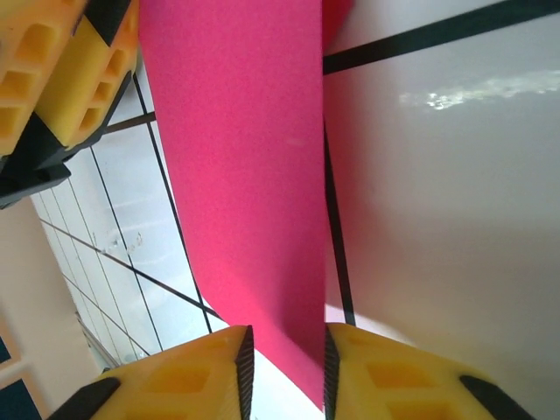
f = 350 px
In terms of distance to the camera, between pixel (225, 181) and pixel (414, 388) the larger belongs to pixel (225, 181).
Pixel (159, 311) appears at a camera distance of 24.8 cm.
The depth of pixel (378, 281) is 9.2 cm.
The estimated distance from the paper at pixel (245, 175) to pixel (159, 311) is 17.8 cm.
